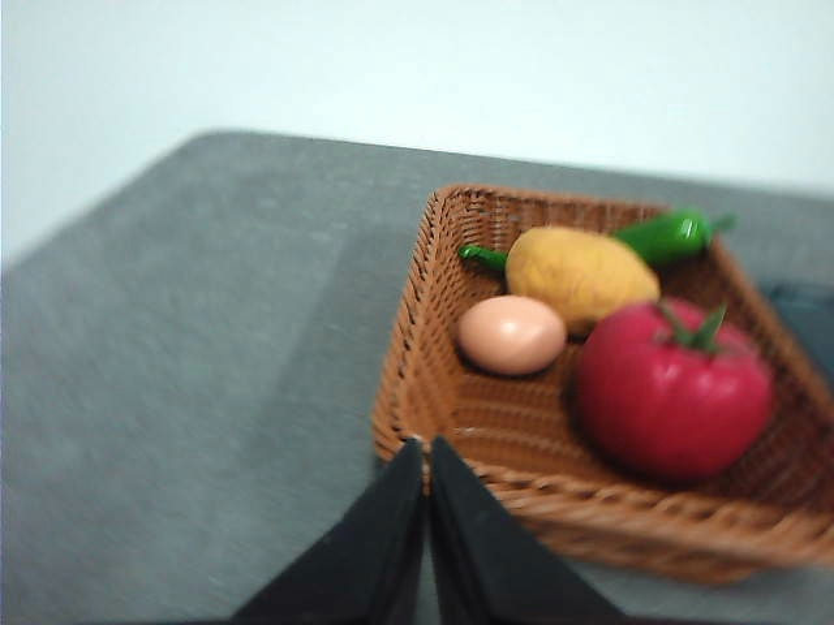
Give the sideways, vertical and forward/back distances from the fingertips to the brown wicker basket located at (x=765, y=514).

To bring the fingertips to the brown wicker basket, the gripper must move 4.4 in to the right, 2.4 in down and 2.3 in forward.

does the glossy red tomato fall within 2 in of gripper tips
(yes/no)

No

